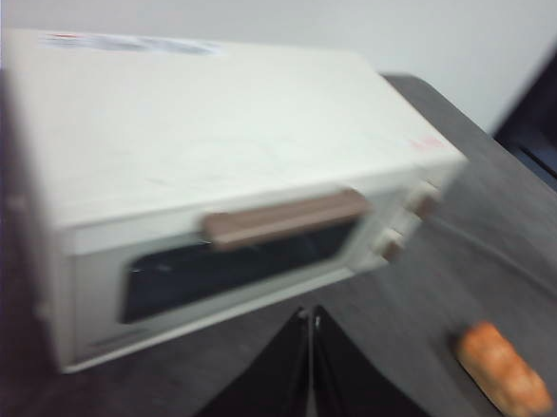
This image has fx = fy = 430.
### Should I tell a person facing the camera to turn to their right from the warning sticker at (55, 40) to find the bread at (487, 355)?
no

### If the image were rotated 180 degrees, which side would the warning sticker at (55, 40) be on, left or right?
right

